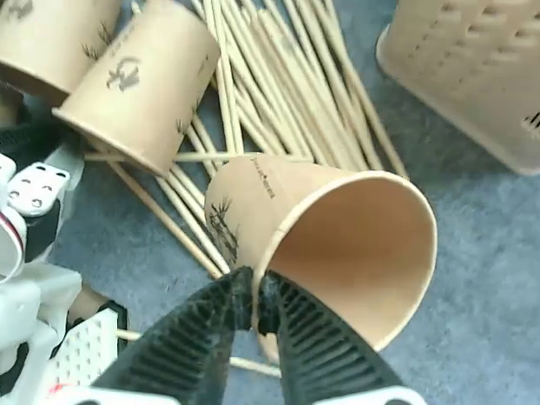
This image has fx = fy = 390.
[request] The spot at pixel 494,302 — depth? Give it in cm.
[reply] 26.5cm
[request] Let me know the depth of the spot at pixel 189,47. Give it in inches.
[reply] 9.4in
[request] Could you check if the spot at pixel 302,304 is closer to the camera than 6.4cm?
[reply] No
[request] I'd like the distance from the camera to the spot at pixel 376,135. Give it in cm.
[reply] 27.4cm
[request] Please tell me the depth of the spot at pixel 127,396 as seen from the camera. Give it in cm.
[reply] 7.3cm
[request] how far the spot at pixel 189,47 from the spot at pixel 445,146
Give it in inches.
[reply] 7.2in
